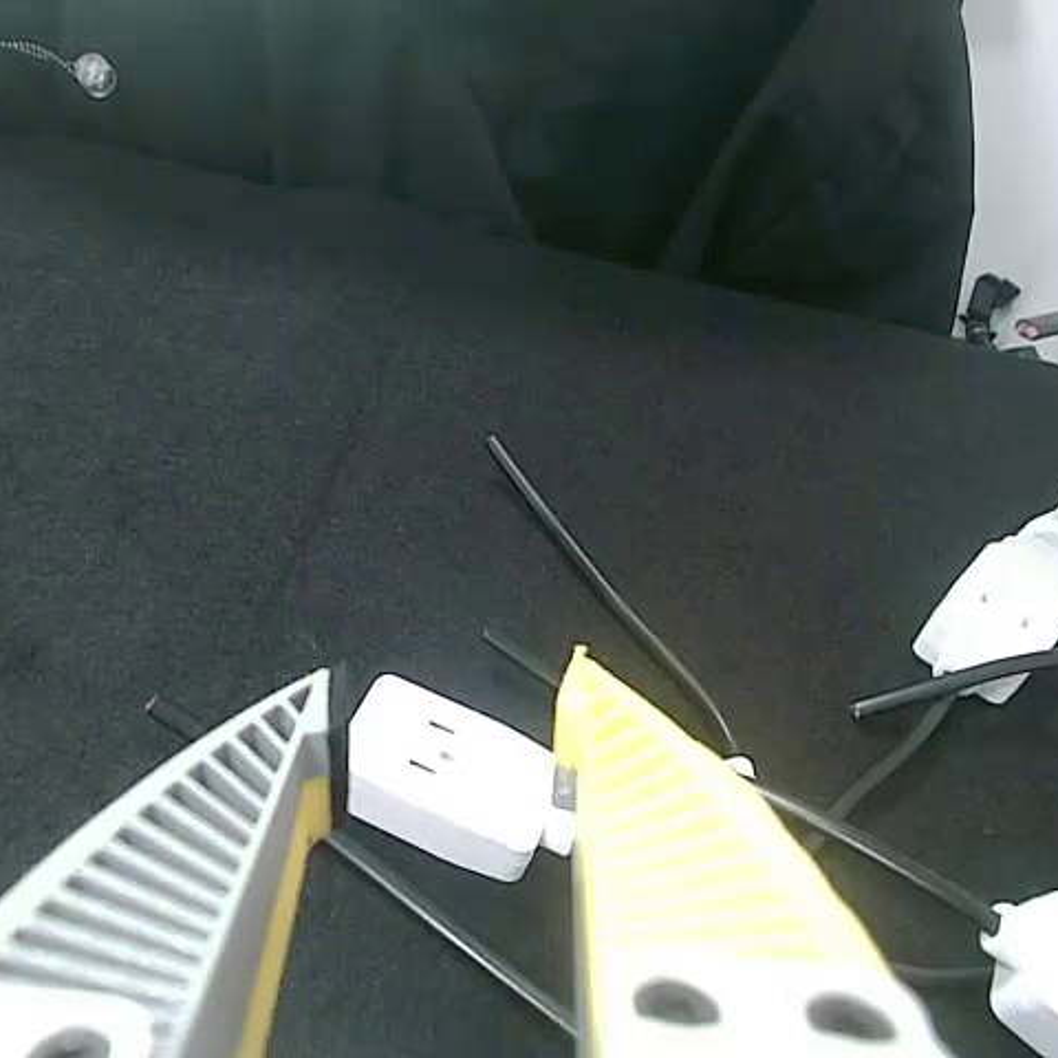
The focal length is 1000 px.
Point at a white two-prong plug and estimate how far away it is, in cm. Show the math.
Pixel: (446, 776)
Endpoints: (429, 852), (492, 719)
Apparent span = √((492 - 429)² + (852 - 719)²) = 147 px
Real span ≈ 3.3 cm
Depth = focal length × real span / apparent span = 1000 × 3.3 / 147 = 22.4 cm
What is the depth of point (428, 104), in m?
0.420
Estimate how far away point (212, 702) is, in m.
0.252
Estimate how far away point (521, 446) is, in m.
0.337
